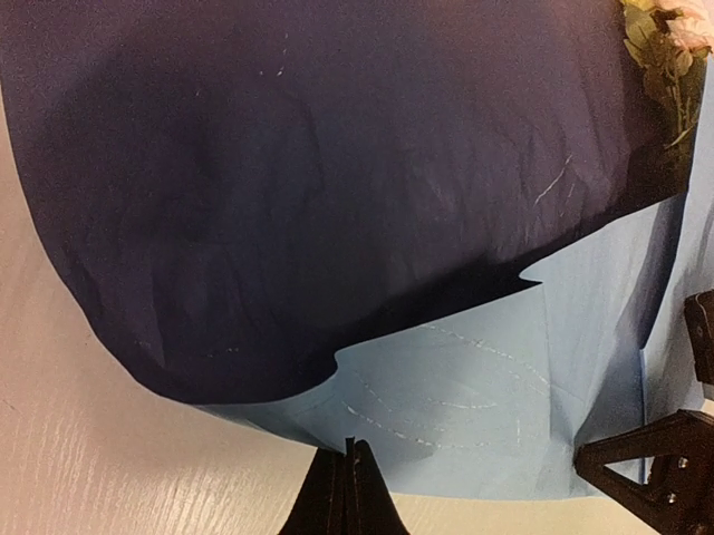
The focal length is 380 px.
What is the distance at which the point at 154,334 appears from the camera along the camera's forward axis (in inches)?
4.10

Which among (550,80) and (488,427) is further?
(550,80)

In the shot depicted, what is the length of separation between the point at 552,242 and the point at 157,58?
7.50 inches

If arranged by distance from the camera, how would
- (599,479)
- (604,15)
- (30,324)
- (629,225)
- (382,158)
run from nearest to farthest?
1. (30,324)
2. (382,158)
3. (599,479)
4. (629,225)
5. (604,15)

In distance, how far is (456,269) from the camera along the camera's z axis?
0.484 feet

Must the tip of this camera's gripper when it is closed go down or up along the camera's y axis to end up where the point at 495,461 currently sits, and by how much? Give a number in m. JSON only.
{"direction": "down", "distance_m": 0.044}

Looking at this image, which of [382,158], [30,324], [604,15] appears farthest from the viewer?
[604,15]

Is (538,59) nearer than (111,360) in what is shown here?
No

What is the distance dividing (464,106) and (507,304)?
9.0 centimetres

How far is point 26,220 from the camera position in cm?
8.9

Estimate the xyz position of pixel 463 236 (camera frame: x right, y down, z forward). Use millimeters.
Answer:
(47, -10, 149)

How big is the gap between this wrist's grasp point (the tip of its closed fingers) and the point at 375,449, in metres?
0.042

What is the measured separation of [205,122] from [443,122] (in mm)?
94

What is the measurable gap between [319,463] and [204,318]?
5.8cm

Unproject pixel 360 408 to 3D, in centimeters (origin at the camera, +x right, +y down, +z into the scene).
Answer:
(0.5, 5.3, 12.9)

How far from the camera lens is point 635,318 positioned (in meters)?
0.208

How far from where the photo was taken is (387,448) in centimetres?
13.2

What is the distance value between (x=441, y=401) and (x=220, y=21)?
0.550 feet

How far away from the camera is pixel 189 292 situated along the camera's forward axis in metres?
0.109

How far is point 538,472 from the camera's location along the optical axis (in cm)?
16.9

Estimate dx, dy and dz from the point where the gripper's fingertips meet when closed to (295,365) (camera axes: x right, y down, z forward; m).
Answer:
(-0.018, -0.017, 0.028)

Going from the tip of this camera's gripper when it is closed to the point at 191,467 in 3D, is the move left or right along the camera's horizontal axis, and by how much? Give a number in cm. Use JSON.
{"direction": "left", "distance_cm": 5.2}

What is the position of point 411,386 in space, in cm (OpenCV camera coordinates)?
(2.4, 4.7, 13.6)

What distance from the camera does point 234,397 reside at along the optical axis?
4.47 inches

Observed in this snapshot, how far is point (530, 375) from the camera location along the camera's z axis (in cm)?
16.3
